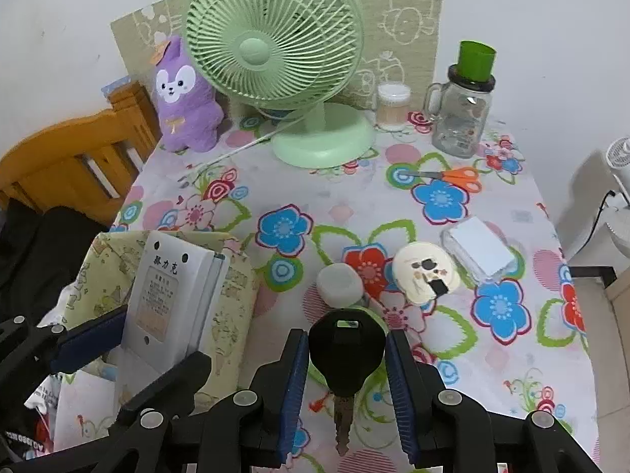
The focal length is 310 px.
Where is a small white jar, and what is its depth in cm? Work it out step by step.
Position in the image: (339, 286)
Edge pixels: (318, 294), (360, 278)
Apparent size = sqrt((360 - 318)^2 + (294 - 278)^2) = 45 px
Real size: about 4.7 cm
Depth = focal length * real size / apparent size = 310 * 4.7 / 45 = 32.4 cm
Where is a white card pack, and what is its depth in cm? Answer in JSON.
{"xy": [479, 248], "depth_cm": 33.6}
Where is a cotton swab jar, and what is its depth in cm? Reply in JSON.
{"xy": [392, 105], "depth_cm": 45.5}
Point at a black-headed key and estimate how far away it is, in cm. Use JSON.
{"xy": [344, 350], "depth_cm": 11.8}
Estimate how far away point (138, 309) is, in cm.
12.4
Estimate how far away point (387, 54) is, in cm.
44.8
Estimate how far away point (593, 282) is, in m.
1.103
